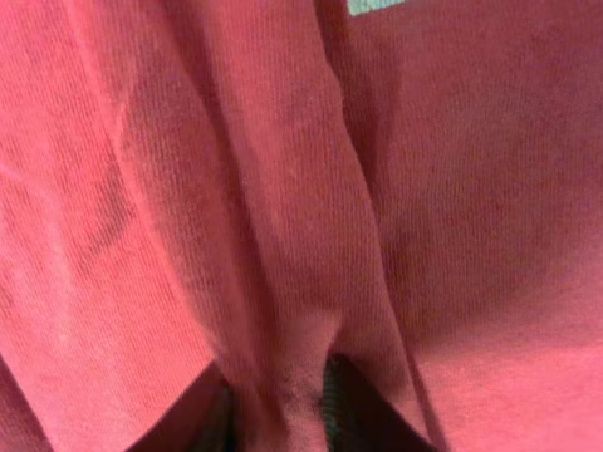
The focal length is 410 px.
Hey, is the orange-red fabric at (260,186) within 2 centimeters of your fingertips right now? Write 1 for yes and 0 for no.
0
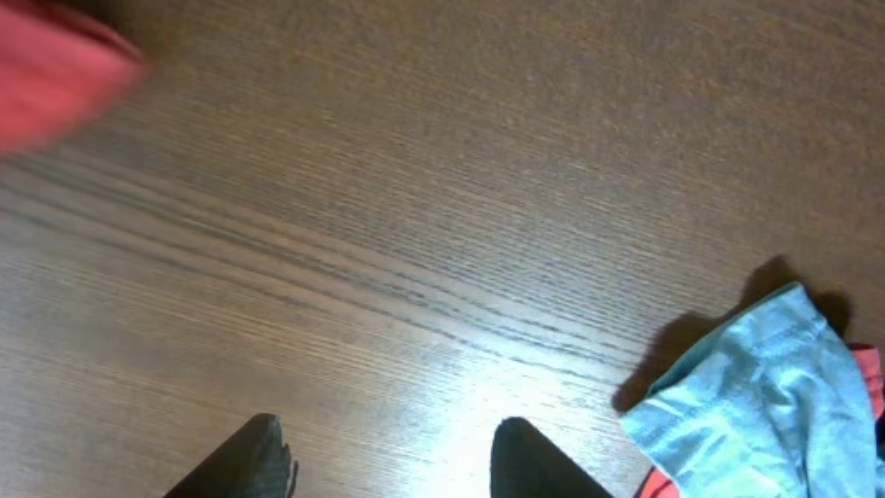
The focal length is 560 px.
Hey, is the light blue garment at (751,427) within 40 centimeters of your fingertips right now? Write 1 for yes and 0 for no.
1
